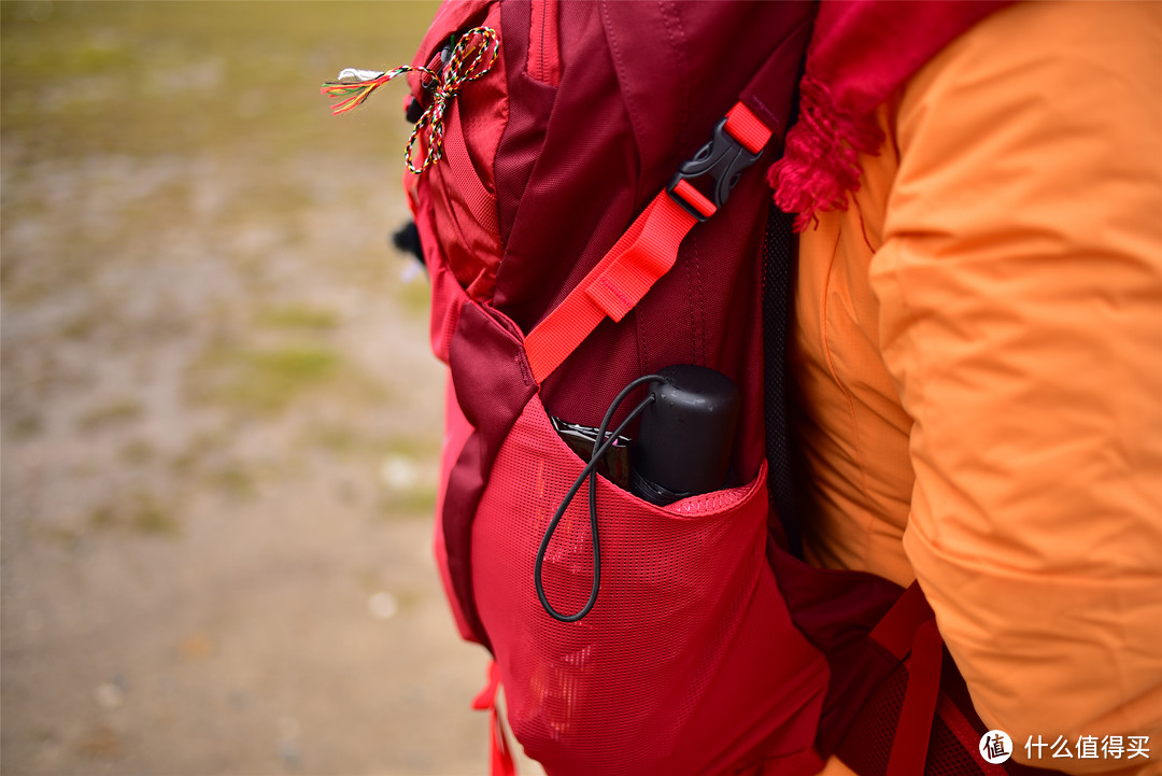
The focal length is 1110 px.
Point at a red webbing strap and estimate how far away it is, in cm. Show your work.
Position in the image: (631, 263)
Opposite edges: (534, 377), (759, 121)
Apparent size = sqrt((759 - 534)^2 + (377 - 121)^2) = 341 px
True size: about 18.8 cm
Distance = focal length * true size / apparent size = 1110 * 18.8 / 341 = 61.2 cm
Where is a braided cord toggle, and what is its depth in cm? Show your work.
Position in the image: (440, 87)
Opposite edges: (336, 115), (498, 55)
Apparent size = sqrt((498 - 336)^2 + (115 - 55)^2) = 173 px
True size: about 10.7 cm
Distance = focal length * true size / apparent size = 1110 * 10.7 / 173 = 68.7 cm
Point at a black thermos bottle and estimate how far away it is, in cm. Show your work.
Position in the image: (684, 436)
Opposite edges: (657, 503), (710, 369)
Apparent size = sqrt((710 - 657)^2 + (503 - 369)^2) = 144 px
True size: about 8.1 cm
Distance = focal length * true size / apparent size = 1110 * 8.1 / 144 = 62.4 cm
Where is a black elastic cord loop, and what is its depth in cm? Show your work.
Position in the image: (592, 497)
Opposite edges: (550, 616), (648, 375)
Apparent size = sqrt((648 - 550)^2 + (616 - 375)^2) = 260 px
True size: about 14.5 cm
Distance = focal length * true size / apparent size = 1110 * 14.5 / 260 = 61.9 cm
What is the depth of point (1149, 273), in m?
0.496
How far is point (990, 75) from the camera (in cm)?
49.4
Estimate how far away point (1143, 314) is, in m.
0.501
